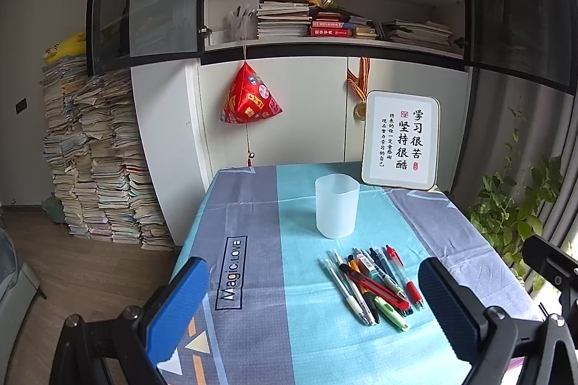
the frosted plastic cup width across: 0.07 m.
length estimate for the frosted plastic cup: 0.12 m.
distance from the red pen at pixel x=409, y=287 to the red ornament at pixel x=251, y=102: 0.63 m.
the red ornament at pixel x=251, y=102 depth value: 0.69 m.
